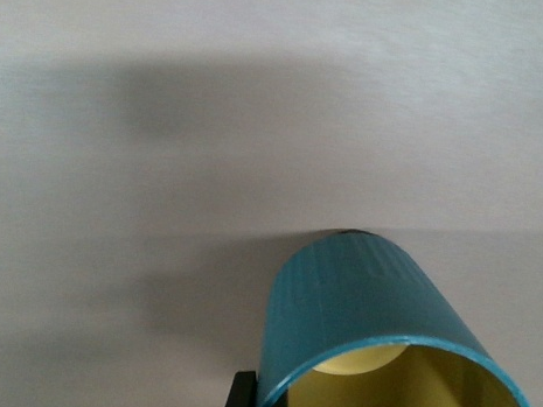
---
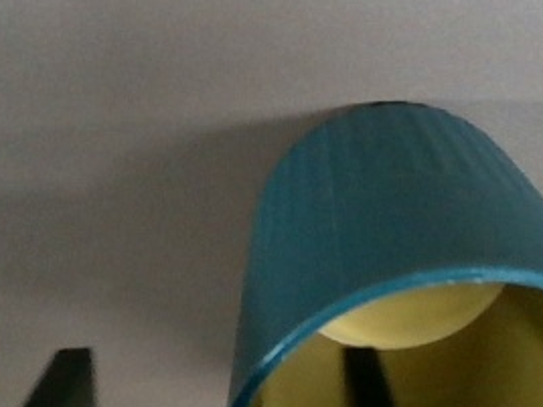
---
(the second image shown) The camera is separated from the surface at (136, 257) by 23cm.
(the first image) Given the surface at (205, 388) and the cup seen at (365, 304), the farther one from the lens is the surface at (205, 388).
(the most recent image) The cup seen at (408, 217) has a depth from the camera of 14cm.
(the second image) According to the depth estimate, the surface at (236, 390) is 13cm from the camera.
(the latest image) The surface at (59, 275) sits 23cm from the camera.
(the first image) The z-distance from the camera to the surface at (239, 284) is 22cm.
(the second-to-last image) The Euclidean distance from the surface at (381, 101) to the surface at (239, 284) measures 11cm.
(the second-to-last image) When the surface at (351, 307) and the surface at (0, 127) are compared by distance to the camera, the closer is the surface at (351, 307).
